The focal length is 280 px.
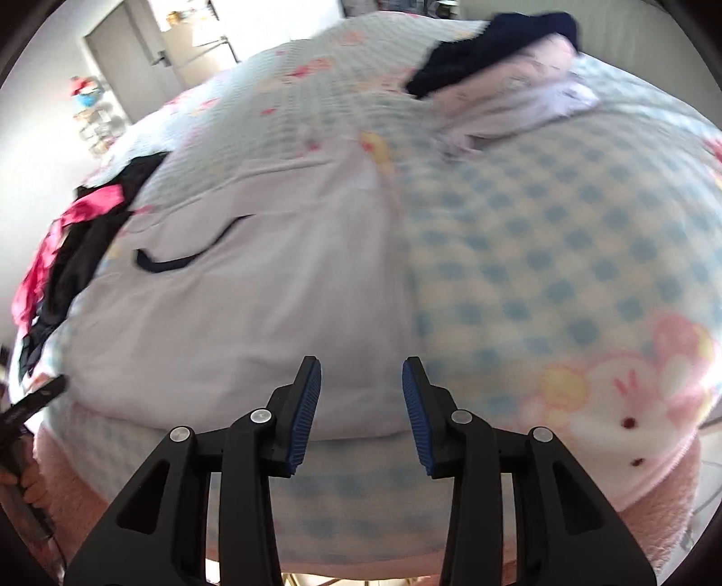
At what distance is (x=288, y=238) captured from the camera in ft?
0.669

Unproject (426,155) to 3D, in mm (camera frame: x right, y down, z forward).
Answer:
(70, -143, 256)

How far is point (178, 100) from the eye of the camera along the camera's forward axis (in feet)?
2.524

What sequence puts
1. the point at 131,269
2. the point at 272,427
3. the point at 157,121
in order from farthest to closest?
the point at 157,121 > the point at 131,269 > the point at 272,427

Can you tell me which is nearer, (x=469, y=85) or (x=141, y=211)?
(x=469, y=85)

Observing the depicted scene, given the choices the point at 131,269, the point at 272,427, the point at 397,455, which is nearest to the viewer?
the point at 272,427

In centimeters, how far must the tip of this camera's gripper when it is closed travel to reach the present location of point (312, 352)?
3.1

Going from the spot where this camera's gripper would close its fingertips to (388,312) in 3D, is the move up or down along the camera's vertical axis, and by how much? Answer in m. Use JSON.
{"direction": "up", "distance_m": 0.027}

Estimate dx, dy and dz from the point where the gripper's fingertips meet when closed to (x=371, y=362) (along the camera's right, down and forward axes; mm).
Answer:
(5, -2, 8)

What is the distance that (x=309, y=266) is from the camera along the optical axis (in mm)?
179

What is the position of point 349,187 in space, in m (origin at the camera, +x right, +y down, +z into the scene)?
(-0.008, -0.094, 0.231)

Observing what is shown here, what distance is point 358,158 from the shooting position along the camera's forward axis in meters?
0.252

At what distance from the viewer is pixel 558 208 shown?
14.8cm

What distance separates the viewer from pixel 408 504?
11.0 cm

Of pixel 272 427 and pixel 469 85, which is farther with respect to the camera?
pixel 469 85

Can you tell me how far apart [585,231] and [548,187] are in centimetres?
5.1

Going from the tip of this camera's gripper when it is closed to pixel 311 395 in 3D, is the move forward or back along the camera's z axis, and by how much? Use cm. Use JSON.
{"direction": "back", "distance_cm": 3.2}

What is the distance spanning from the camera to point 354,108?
35.3cm

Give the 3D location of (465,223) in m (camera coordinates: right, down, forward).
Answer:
(0.077, -0.051, 0.186)

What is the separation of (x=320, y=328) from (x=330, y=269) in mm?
40

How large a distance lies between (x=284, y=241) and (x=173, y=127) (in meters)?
0.848

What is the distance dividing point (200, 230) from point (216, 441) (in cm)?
25.3

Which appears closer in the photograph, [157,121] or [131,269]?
[131,269]

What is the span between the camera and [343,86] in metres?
0.428

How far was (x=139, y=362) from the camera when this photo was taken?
0.550 feet

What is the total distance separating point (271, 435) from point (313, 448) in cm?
7.7

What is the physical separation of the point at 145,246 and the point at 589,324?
449 mm
